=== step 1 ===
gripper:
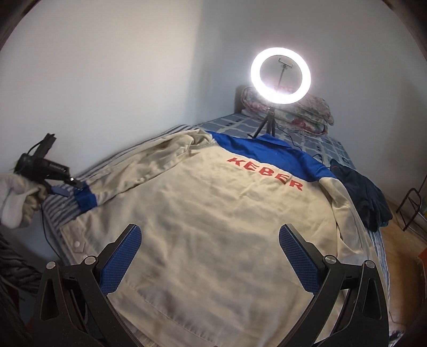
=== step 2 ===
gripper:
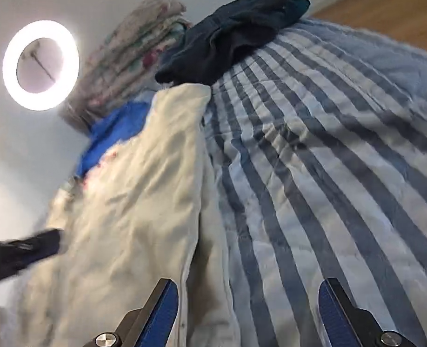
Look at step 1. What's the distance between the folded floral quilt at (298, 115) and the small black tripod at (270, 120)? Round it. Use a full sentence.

The folded floral quilt at (298, 115) and the small black tripod at (270, 120) are 23 inches apart.

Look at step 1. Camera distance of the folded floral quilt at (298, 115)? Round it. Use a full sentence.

Seen from the camera, the folded floral quilt at (298, 115) lies at a depth of 40 inches.

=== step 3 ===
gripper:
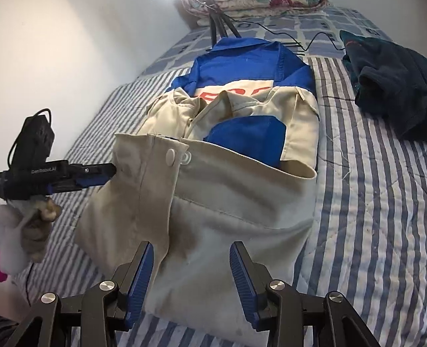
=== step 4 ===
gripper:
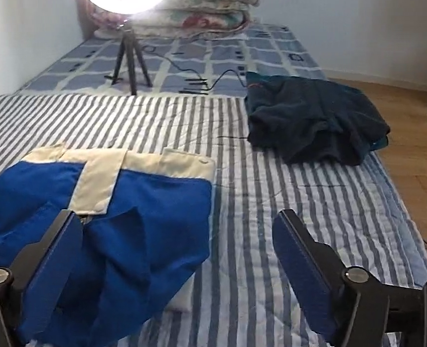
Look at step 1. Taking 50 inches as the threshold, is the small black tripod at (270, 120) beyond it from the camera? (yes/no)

No

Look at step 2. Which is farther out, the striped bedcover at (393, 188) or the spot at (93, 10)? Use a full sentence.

Checking the striped bedcover at (393, 188) against the spot at (93, 10), the farther from the camera turns out to be the spot at (93, 10).

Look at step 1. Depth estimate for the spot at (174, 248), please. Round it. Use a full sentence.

As far as I can tell, the spot at (174, 248) is 10 inches from the camera.

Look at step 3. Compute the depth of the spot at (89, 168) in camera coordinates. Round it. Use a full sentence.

The range from the camera to the spot at (89, 168) is 9 inches.

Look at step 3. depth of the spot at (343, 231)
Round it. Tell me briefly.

The depth of the spot at (343, 231) is 7 inches.

